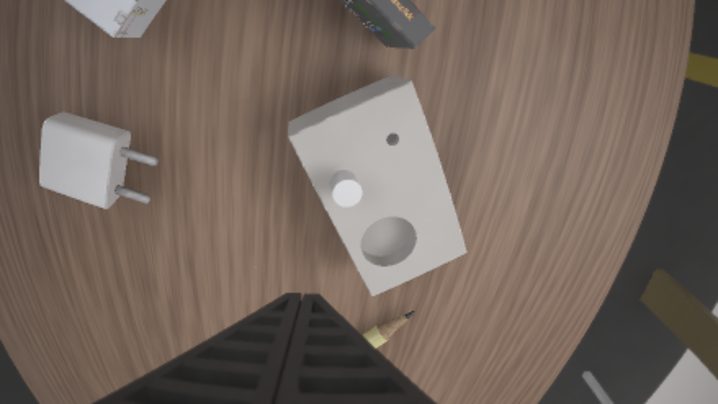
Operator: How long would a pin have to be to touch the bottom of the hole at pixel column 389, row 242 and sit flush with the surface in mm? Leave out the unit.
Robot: 8
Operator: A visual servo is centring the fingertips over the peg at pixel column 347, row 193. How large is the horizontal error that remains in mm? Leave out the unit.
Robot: 27
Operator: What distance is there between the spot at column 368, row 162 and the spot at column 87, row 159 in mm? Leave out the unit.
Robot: 119
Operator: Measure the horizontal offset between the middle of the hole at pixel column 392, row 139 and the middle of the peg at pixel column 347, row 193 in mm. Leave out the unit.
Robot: 25
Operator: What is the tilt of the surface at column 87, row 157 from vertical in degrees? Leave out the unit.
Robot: 90
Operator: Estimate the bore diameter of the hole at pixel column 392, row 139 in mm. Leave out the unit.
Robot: 5
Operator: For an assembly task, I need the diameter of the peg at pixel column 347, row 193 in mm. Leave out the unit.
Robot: 11
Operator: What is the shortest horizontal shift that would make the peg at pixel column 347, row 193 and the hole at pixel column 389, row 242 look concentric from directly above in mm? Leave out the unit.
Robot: 35
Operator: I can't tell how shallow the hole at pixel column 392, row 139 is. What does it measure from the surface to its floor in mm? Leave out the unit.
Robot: 4
